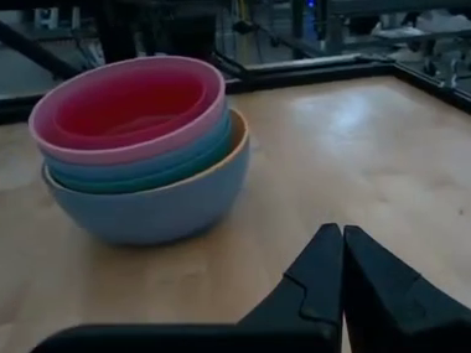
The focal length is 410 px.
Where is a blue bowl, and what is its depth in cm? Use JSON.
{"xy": [149, 217], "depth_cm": 30.0}
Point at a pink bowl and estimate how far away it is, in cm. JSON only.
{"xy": [93, 81], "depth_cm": 35.6}
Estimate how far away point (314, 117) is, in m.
0.603
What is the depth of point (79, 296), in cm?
29.6
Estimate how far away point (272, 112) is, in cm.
62.5
